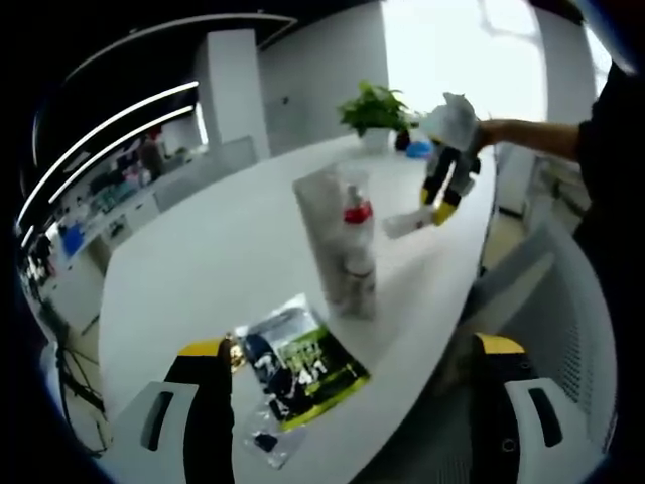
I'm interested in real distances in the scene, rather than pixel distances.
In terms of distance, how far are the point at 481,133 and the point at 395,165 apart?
580mm

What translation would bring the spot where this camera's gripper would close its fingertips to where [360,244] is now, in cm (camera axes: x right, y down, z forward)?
(1.9, -5.4, 8.1)

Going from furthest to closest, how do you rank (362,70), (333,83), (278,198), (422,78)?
(333,83) > (362,70) > (422,78) > (278,198)

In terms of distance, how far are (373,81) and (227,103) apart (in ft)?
5.65

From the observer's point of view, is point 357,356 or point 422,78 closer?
point 357,356

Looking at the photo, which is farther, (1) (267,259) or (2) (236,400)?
(1) (267,259)

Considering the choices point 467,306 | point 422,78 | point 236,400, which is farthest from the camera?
point 422,78

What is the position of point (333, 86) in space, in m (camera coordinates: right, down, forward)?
(-0.119, -2.005, 2.092)

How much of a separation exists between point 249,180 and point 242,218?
14.87 inches

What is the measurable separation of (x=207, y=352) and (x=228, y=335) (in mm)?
221

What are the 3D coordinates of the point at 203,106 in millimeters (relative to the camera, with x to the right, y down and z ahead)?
(-1755, -1783, 1808)

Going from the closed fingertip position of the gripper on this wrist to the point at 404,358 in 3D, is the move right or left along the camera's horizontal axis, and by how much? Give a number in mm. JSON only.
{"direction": "right", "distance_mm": 74}

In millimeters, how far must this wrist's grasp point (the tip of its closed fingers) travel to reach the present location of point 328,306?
155

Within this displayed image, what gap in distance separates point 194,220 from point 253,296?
49.3 cm

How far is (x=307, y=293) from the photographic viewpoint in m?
0.31

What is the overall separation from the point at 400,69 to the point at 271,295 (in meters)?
2.43

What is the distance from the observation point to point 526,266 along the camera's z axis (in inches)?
7.62

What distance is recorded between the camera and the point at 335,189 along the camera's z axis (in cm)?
19.9

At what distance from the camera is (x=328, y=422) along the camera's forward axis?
0.17m

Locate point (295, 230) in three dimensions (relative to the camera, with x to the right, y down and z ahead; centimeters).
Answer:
(-10.3, -3.9, 46.1)

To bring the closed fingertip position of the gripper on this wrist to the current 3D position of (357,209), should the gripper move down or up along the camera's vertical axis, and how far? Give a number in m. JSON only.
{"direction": "up", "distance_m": 0.093}

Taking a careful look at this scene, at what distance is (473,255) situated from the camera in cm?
33.5

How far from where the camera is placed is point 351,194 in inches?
8.67

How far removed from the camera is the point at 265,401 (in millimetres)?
184

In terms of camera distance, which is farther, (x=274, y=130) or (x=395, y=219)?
(x=274, y=130)

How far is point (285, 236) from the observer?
44.6cm

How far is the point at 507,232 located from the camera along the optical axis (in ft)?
4.66
